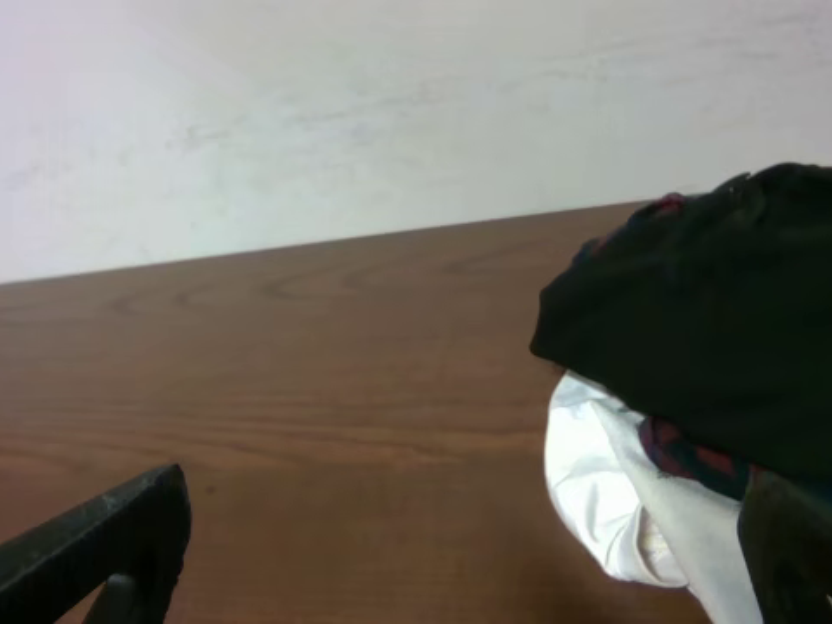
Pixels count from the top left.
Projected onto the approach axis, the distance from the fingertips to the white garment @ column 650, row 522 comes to 116 millimeters.
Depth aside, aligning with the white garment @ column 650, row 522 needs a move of 83 millimeters to the right and 118 millimeters down.
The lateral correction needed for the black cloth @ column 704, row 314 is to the right.
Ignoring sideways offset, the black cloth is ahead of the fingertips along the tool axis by 173 millimeters.
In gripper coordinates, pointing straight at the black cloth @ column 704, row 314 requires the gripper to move down.
